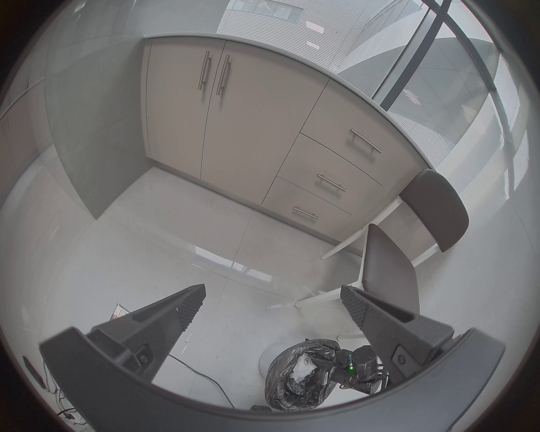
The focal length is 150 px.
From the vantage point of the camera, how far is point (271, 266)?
0.74 metres

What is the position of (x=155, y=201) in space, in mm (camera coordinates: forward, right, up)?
(680, -644, 82)

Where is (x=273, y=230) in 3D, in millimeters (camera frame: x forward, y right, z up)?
(889, 16, -86)

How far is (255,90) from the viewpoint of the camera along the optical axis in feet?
1.33

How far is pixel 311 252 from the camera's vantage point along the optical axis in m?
0.90

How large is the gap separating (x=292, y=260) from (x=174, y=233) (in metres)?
0.65

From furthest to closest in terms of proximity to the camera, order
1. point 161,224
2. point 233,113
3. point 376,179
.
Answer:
1. point 161,224
2. point 376,179
3. point 233,113

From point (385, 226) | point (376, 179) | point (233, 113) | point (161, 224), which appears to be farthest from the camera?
point (385, 226)

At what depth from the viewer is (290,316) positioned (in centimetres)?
61.5

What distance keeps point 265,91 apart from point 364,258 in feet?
2.18

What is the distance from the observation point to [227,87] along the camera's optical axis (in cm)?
40.3

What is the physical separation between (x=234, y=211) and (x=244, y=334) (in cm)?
64.3

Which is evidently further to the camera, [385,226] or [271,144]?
[385,226]

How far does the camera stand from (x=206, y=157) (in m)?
0.64

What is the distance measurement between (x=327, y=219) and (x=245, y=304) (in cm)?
61.1

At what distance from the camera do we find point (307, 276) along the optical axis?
0.78m

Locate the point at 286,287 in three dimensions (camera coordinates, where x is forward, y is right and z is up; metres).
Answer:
(0.702, 0.080, -0.364)

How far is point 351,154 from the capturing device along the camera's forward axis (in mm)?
499

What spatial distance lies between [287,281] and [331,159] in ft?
2.04

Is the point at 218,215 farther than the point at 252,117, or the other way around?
the point at 218,215

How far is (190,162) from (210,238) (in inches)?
16.26

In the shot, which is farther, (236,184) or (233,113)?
(236,184)

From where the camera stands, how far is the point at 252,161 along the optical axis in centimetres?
62.1
